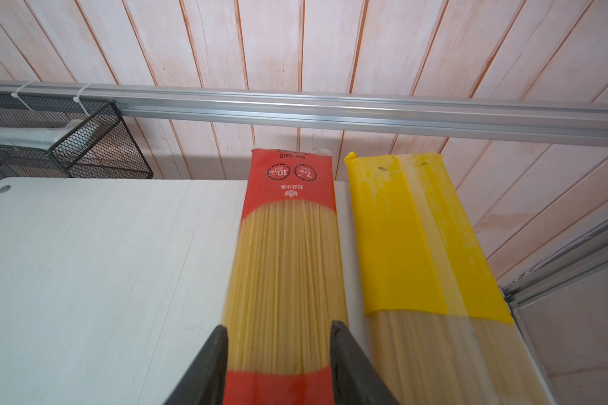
Measured horizontally, which side edge of the photo is a shorter distance from the yellow bag seen at (408, 244): right or left?
=> Right.
From the viewpoint of someone looking back toward the camera, is the yellow bag seen at (408, 244) on their left or right?
=> Left.
